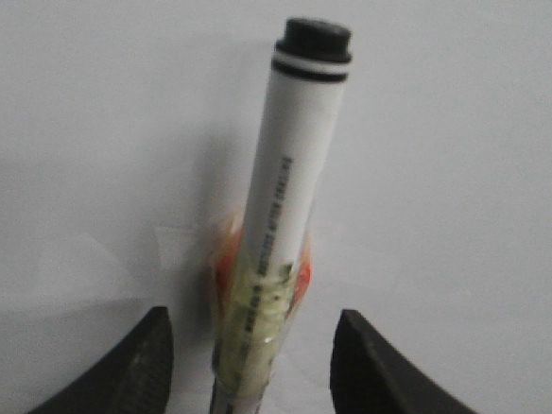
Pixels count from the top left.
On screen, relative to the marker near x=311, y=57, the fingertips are lower.
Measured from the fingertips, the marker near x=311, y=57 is 68 mm away.
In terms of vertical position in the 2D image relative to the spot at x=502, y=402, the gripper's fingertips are further up.
